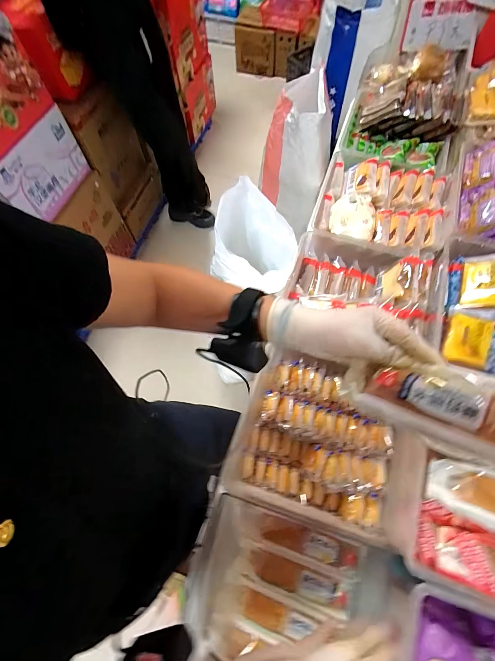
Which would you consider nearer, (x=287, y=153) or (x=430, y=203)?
(x=430, y=203)

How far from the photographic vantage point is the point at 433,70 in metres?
0.992

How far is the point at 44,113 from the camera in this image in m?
1.051

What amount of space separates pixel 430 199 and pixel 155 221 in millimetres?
1404

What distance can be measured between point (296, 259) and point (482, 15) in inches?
39.30

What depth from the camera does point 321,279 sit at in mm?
755

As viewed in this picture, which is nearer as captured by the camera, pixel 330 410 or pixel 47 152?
pixel 330 410

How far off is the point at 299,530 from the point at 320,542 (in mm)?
43

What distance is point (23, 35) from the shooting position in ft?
3.523

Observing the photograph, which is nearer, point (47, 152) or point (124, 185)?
point (47, 152)

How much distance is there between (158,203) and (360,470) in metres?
1.634

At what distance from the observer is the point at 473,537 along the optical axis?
1.224 feet

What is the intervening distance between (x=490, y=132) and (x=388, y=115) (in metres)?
0.283

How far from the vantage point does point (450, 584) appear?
342 mm

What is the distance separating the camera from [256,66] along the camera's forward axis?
233.0 cm

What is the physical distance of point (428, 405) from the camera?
25.1 centimetres

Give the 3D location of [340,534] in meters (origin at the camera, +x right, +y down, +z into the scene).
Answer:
(0.168, 0.367, 0.485)

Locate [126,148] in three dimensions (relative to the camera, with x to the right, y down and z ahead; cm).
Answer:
(-54.3, -80.9, 145.3)

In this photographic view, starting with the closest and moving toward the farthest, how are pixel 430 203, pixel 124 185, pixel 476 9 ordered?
pixel 430 203 → pixel 476 9 → pixel 124 185

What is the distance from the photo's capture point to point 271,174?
120.8 cm

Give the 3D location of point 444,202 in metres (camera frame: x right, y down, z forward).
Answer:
(0.479, -0.302, 0.726)

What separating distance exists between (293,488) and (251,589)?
7.30 inches

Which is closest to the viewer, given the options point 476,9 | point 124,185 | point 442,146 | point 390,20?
point 442,146
